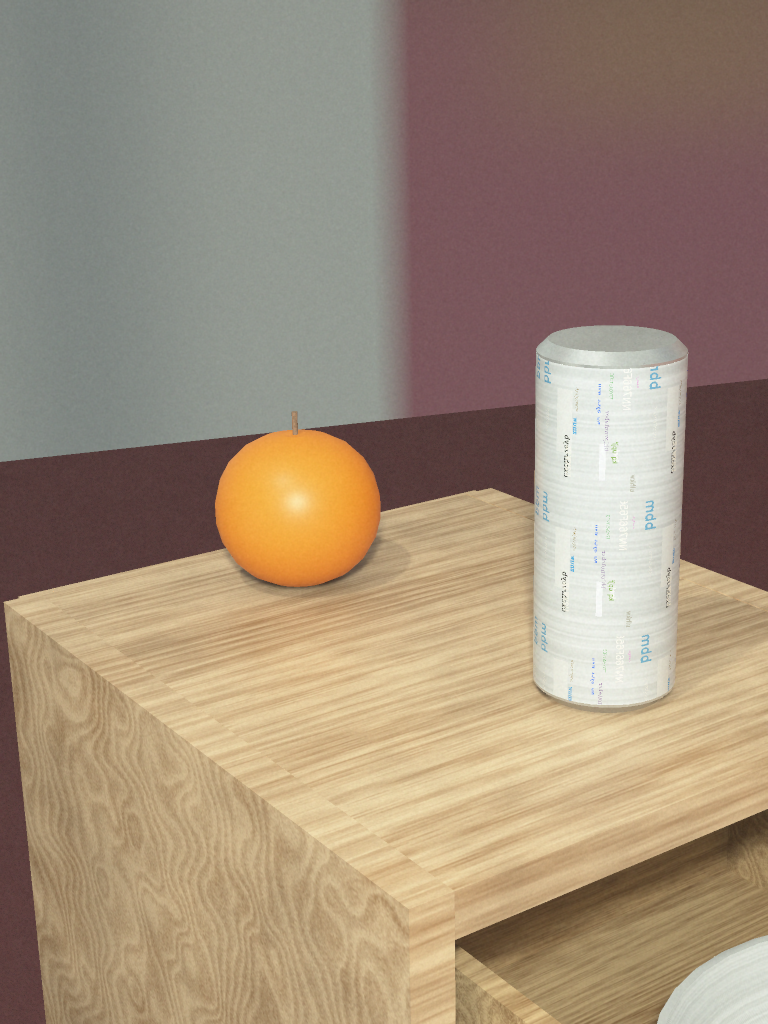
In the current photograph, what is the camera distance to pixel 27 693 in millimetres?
698

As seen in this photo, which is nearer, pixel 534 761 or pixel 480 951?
pixel 534 761

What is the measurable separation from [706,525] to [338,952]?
3971 mm

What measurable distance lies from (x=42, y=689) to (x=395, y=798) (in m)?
0.217

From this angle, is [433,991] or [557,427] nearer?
[433,991]

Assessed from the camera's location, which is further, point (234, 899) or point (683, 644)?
point (683, 644)

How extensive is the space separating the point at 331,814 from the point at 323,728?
0.211ft

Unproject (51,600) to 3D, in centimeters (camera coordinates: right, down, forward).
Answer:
(-14.6, 3.9, 70.2)

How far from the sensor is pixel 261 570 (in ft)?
2.269

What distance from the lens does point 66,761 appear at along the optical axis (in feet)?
2.209

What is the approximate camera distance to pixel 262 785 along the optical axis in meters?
0.533

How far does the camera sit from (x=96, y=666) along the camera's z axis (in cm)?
63.1

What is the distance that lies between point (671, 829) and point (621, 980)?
5.10 inches

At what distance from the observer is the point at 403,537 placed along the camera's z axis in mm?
773

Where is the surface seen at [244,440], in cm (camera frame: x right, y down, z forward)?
(-46.2, -23.7, 529.3)

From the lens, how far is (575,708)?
1.920 ft

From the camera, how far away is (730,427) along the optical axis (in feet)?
17.472
